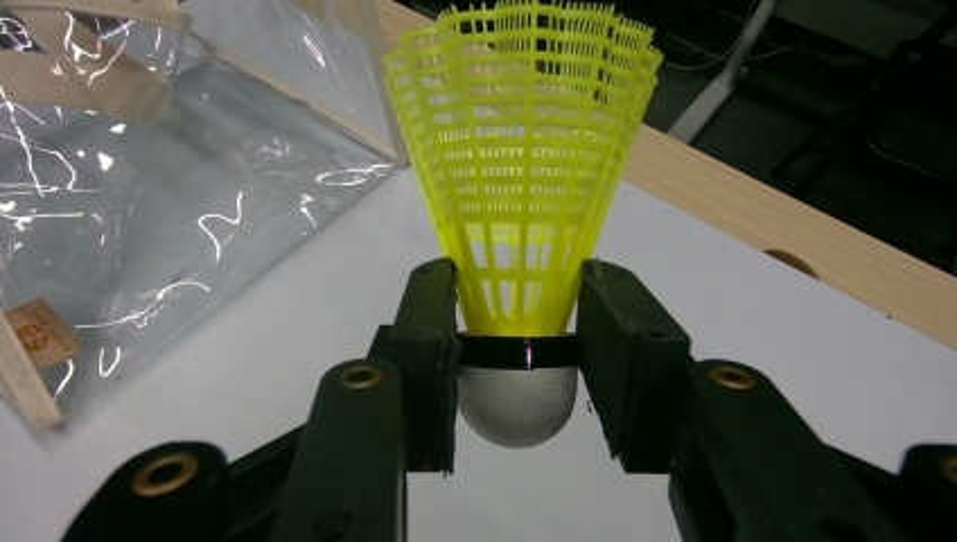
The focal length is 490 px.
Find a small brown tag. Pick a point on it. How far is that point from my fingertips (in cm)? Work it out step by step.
Where the fingertips would meet: at (516, 299), depth: about 11.2 cm
Small brown tag: at (50, 344), depth: about 23.2 cm
Ahead = object depth - fingertip depth = 23.2 - 11.2 = 12.0 cm
Right of the fingertips: about -21.2 cm
Down from the fingertips: about 2.9 cm
Total distance = sqrt(ahead^2 + right^2 + down^2) = sqrt(12.0^2 + (-21.2)^2 + 2.9^2) = 24.5 cm
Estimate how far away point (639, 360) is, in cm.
7.1
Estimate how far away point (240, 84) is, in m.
0.383
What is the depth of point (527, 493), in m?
0.231
